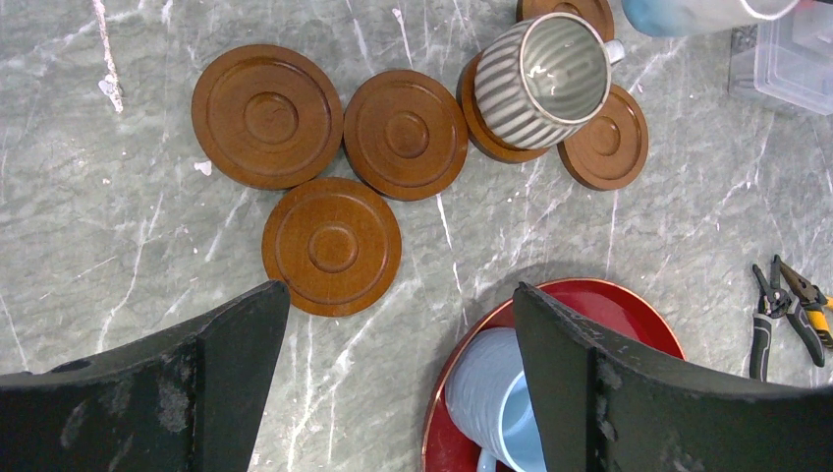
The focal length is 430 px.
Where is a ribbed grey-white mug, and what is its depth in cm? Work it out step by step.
Position in the image: (542, 79)
Endpoints: (487, 47), (596, 112)
Apparent size = √((596 - 487)² + (112 - 47)²) = 127 px
Actual size ≈ 9.9 cm
Depth = focal length · actual size / apparent size = 430 · 9.9 / 127 = 33.5 cm
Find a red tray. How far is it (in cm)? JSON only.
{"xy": [605, 302], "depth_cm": 42.2}
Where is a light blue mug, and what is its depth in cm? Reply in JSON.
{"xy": [487, 392], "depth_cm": 30.5}
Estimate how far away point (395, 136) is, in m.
0.355
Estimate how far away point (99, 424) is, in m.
0.062
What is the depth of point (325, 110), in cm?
33.4
